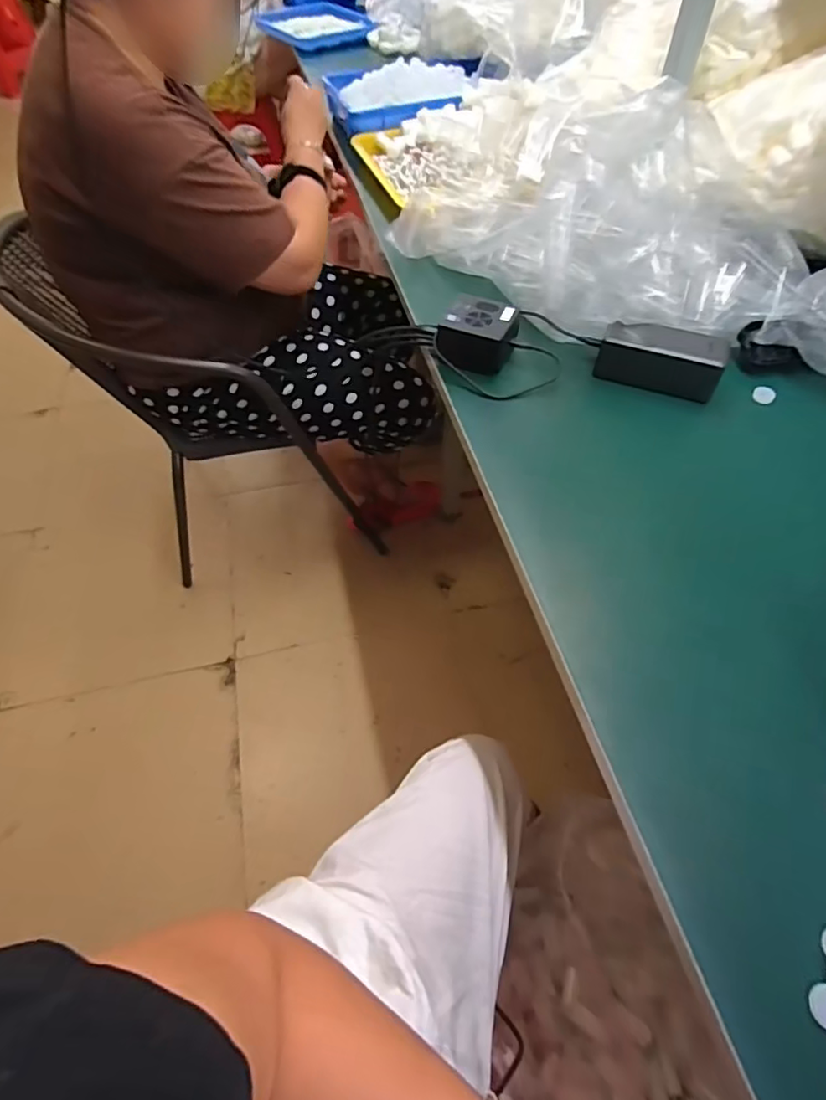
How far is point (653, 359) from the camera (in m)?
0.589
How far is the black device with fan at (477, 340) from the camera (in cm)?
64.1
